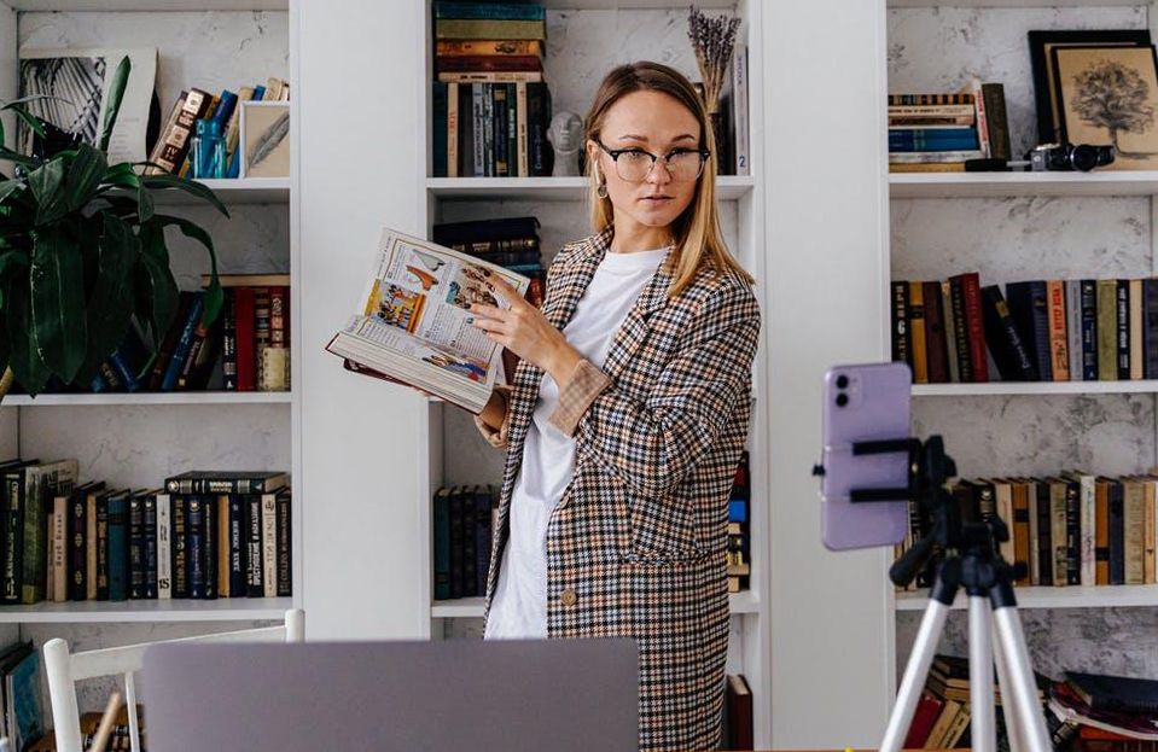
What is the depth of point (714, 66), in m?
2.164
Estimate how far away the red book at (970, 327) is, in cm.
225.0
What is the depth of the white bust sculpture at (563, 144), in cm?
218.8
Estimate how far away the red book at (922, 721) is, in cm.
224.2
